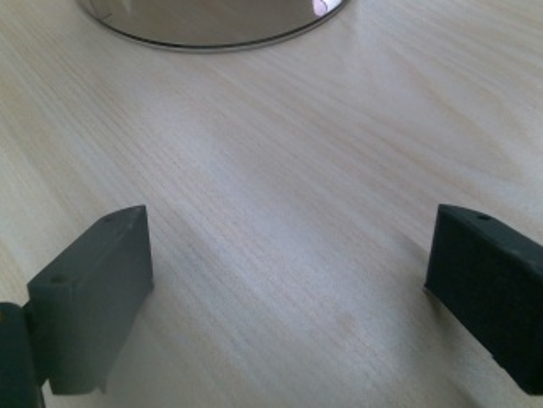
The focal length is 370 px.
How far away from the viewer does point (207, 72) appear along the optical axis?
0.144m

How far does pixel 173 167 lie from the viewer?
12.1 cm

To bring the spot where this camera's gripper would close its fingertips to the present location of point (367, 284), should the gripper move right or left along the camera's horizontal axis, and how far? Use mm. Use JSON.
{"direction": "right", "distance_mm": 22}

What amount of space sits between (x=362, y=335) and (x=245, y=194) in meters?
0.053

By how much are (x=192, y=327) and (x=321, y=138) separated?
7.4cm

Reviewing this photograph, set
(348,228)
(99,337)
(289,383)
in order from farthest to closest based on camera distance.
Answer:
(348,228) > (289,383) > (99,337)

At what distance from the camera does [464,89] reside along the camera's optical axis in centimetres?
14.2

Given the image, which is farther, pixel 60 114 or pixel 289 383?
pixel 60 114

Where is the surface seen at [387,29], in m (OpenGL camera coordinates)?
(0.050, 0.074, -0.159)

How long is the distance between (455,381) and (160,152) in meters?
0.109

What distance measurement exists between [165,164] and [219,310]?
5.2 cm

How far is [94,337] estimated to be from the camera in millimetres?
62

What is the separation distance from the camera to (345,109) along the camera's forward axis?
136 mm

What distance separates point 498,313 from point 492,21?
145 mm

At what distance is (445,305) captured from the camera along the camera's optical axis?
0.092 metres

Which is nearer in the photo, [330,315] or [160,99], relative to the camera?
[330,315]

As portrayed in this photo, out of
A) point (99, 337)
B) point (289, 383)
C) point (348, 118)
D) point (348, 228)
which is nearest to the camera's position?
point (99, 337)

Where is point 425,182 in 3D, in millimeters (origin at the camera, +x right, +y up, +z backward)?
(50, 7, -121)

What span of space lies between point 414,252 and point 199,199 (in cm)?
6.7

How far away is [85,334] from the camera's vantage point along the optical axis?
0.194 ft

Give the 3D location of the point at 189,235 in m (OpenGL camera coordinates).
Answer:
(-0.025, -0.009, -0.110)

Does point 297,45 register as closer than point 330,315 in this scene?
No

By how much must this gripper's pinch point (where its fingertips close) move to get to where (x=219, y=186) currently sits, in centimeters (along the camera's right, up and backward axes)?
(-2.1, 1.2, -0.6)

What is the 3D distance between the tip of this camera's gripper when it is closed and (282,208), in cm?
0.6

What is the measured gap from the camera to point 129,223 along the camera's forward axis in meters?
0.078

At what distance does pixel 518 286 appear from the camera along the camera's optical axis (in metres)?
0.067

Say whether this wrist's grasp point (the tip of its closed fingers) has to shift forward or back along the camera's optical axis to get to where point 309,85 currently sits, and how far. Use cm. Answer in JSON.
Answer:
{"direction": "forward", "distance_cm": 2.9}
